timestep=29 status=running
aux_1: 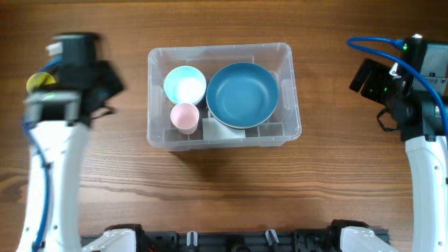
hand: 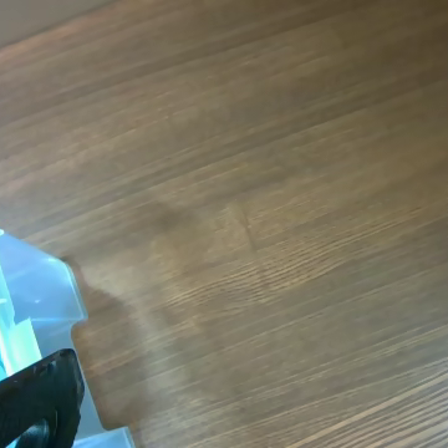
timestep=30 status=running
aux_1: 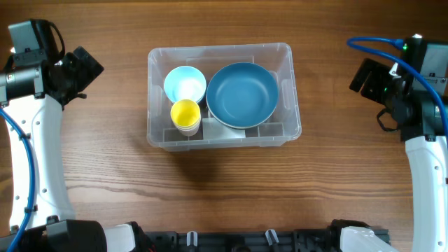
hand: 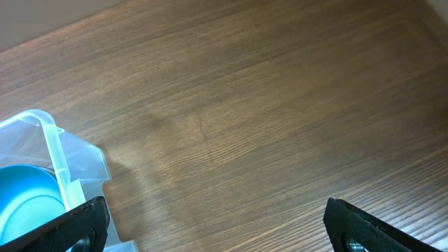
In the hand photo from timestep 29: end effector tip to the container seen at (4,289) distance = 0.234 m.
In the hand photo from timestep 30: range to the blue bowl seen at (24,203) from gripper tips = 0.391 m.
